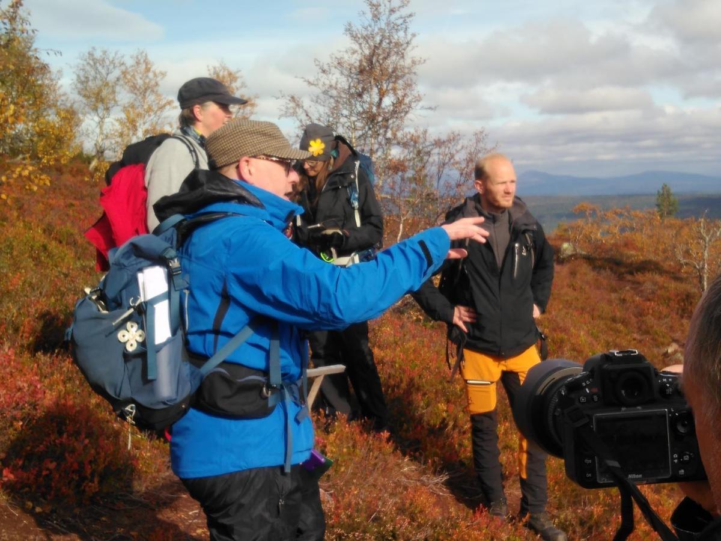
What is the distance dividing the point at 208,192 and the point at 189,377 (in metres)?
0.67

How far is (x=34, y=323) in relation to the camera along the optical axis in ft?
20.5

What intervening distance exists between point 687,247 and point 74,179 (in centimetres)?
1820

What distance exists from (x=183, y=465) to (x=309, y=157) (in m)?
1.29

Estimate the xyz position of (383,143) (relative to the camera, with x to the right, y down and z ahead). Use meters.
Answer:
(0.40, -2.22, 11.95)

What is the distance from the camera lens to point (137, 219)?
3984 millimetres

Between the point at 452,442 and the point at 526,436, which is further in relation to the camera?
the point at 452,442

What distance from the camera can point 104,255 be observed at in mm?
4207

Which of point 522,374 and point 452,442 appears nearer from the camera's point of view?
point 522,374

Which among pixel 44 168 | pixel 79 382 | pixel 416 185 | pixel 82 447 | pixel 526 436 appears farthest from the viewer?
pixel 44 168

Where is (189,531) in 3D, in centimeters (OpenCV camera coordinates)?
(-105, 161, 420)

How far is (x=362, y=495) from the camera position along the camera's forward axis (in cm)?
464

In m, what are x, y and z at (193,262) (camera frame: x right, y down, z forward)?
(-0.60, -0.03, 2.46)

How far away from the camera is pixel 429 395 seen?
21.7ft

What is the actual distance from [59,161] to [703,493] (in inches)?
913

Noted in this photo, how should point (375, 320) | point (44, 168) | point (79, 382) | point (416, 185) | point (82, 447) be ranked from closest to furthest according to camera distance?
point (82, 447) < point (79, 382) < point (375, 320) < point (416, 185) < point (44, 168)

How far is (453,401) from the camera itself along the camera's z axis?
261 inches

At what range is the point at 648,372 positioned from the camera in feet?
5.40

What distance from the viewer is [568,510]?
512 cm

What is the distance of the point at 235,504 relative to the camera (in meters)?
2.48

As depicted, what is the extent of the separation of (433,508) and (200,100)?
124 inches

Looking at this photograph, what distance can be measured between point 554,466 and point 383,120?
24.3 feet

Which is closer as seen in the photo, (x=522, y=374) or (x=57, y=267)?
(x=522, y=374)
